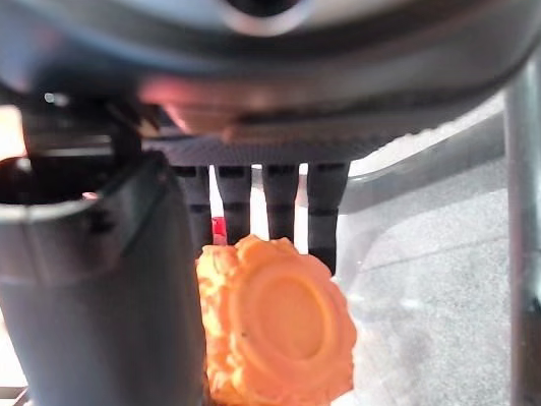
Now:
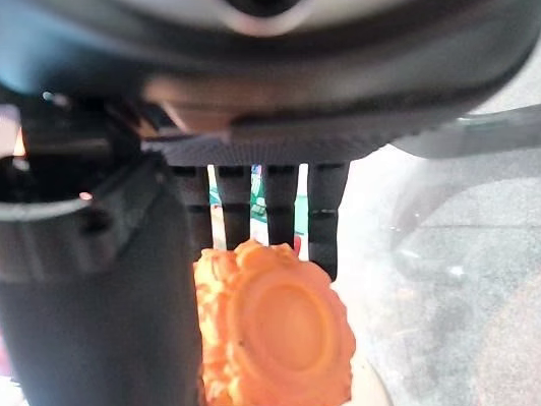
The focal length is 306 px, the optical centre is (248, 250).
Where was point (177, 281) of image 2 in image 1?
on the gripper
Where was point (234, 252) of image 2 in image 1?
moved
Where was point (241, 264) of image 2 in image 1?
moved
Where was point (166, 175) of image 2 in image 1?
on the gripper
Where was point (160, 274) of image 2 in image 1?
on the gripper
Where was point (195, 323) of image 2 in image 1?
on the gripper
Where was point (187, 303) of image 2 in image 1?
on the gripper
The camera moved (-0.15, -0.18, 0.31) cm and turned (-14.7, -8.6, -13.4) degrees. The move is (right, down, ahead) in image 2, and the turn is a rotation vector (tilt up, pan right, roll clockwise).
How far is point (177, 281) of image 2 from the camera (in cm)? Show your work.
Same point in image 1: it moves with the camera, so can't triangulate
Depth by eye ≈ 6.2 cm
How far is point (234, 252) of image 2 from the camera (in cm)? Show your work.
Same point in image 1: it moved, so can't triangulate
Depth by eye ≈ 12.8 cm
